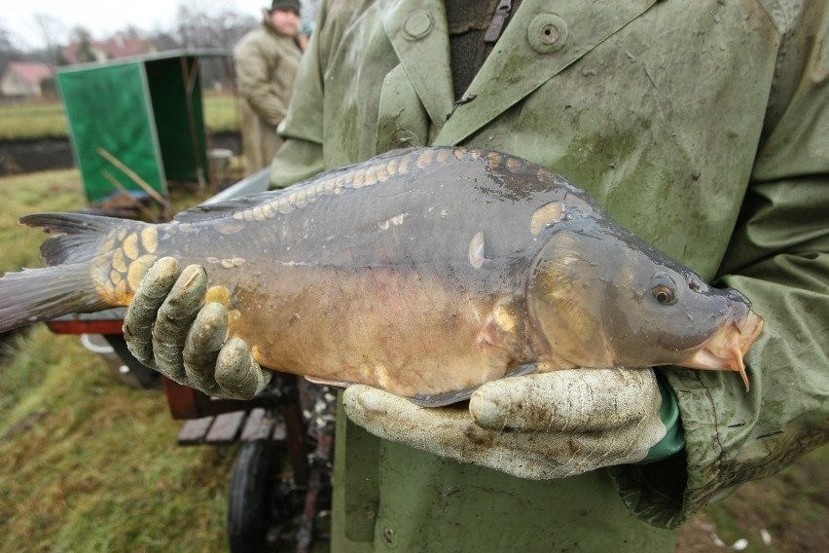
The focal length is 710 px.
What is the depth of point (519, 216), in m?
0.42
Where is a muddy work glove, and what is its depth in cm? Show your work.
Location: (535, 422)
Opposite edges: (354, 422), (675, 422)
Span in the image = 675 - 354 = 321 px
Physical span ≈ 18.5 cm
Distance from the camera = focal length · physical span / span in the image = 710 · 18.5 / 321 = 40.9 cm
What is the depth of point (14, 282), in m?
0.45
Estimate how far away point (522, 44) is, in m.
0.43
